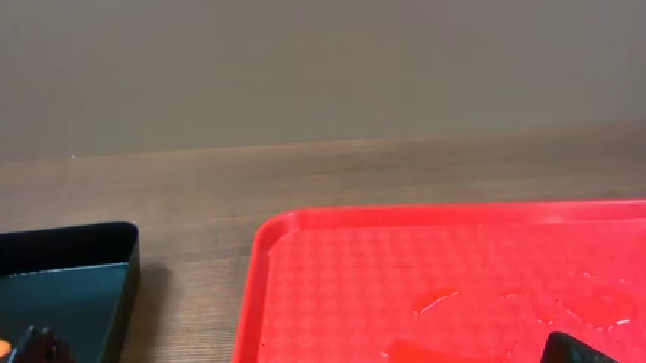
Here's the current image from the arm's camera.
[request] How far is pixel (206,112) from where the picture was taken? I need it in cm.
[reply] 60.1 cm from the camera.
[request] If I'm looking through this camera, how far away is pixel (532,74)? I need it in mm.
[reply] I'd estimate 616 mm.
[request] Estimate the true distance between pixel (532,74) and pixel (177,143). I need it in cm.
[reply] The distance is about 47.0 cm.
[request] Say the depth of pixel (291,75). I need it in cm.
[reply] I'd estimate 58.8 cm.
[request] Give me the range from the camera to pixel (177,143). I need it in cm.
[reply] It's 61.7 cm away.
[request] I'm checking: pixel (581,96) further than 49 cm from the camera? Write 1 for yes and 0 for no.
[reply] 1
